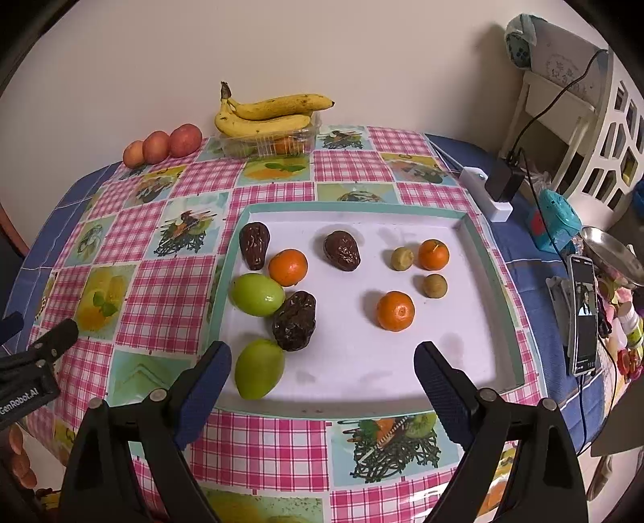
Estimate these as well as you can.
Now find how far the point at (197, 380) is from the point at (384, 456). Answer in cm.
Around 17.8 centimetres.

Now find how far the point at (289, 229) is from the point at (240, 446). Answer in cm.
Around 24.9 centimetres.

Now find how far the point at (432, 198) is from the point at (312, 249). Answer in cm.
Around 20.6 centimetres.

ok so the point at (448, 381) and the point at (240, 446), which one is further away from the camera in this shot
The point at (240, 446).

How far off is the point at (432, 198) from whoever took this picture? Answer in cm.
Around 33.6 centimetres.

